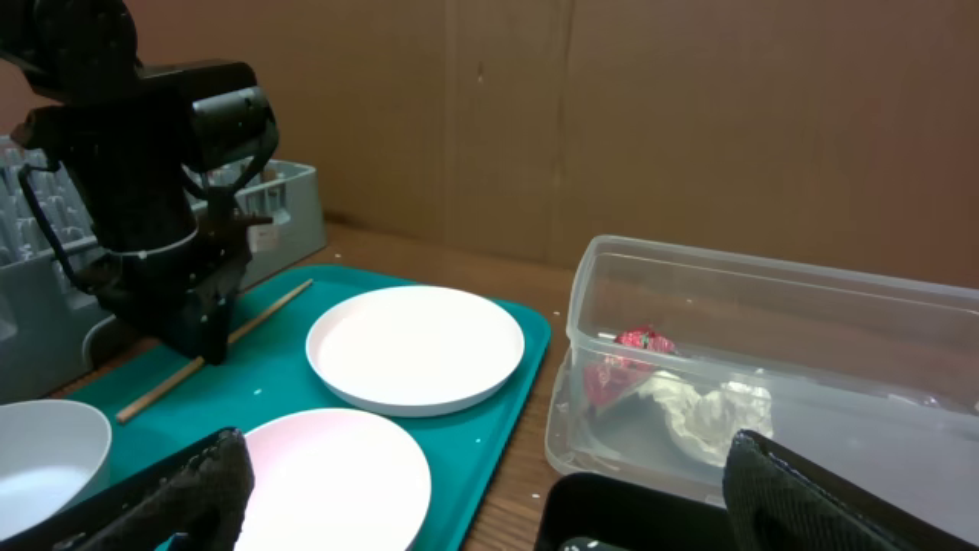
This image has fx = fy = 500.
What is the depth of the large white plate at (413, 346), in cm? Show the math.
Actual span ≈ 17.9 cm
Edges: (306, 351), (522, 351)
Span in pixels = 522 - 306 = 216 px
Distance from the camera = focal length * actual span / span in pixels = 500 * 17.9 / 216 = 41.4 cm
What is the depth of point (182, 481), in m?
0.075
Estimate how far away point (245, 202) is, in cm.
53.7
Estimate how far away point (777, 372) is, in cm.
43.1
